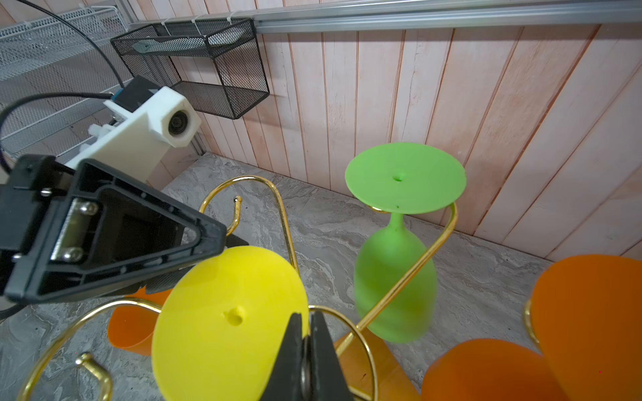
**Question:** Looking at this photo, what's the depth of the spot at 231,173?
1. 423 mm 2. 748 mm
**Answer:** 2

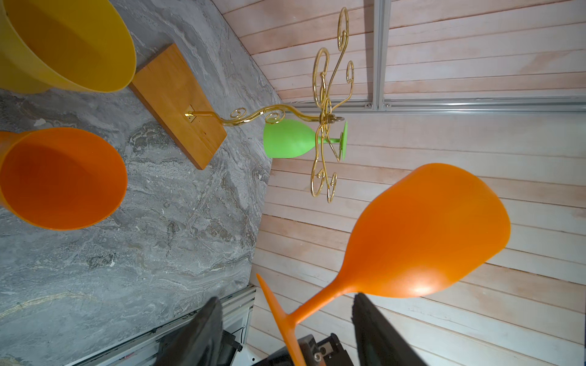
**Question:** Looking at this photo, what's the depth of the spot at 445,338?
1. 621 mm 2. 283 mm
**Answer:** 1

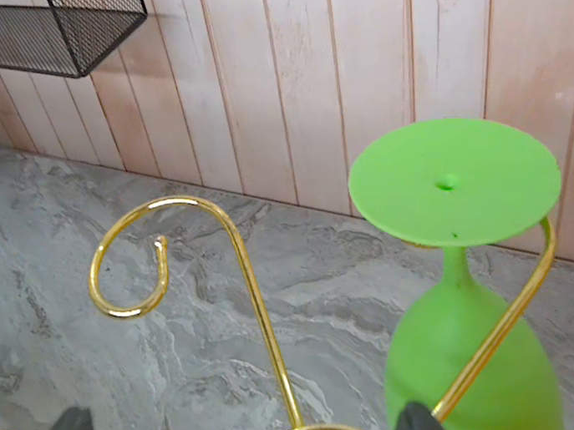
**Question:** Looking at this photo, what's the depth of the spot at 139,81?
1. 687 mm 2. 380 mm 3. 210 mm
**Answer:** 1

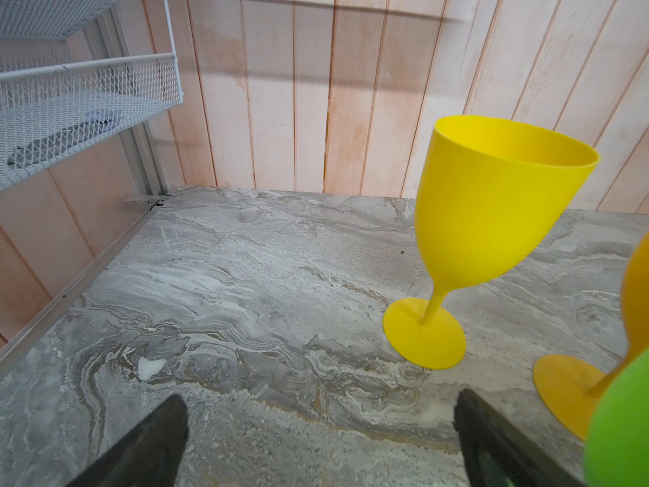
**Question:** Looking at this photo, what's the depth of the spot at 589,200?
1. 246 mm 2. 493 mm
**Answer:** 2

